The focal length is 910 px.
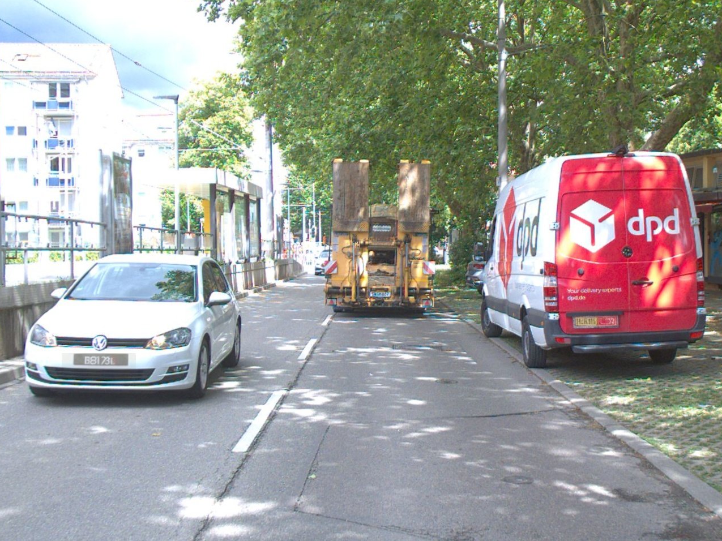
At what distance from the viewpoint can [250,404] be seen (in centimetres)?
927

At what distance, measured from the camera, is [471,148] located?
23.4 meters

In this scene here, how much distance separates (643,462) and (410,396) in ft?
11.1

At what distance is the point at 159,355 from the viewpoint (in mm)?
9474

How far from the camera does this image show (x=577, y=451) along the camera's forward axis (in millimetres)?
6975

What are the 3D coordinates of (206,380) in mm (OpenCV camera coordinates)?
(-1652, 1115, 9872)

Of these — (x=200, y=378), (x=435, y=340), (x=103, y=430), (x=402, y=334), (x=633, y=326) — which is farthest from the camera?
(x=402, y=334)

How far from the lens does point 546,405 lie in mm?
9229

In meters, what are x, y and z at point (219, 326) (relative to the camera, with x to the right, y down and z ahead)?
(-1.58, 0.59, 10.33)

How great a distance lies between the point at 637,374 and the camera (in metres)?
11.0

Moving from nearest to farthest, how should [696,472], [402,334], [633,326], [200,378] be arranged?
[696,472] → [200,378] → [633,326] → [402,334]

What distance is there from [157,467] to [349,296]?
14.4 meters

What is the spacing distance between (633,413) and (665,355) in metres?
3.82

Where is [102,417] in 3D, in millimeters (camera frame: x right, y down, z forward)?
(-2353, 1281, 8452)

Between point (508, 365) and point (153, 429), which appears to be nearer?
point (153, 429)

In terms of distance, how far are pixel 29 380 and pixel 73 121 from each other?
6454cm

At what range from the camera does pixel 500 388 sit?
10.4 meters

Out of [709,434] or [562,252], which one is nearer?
[709,434]

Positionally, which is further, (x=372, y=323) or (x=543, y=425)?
(x=372, y=323)

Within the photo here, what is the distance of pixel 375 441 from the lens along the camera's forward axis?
7384 millimetres

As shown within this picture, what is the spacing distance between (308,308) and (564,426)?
661 inches

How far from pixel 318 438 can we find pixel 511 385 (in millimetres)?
3756

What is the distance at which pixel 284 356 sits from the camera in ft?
44.0
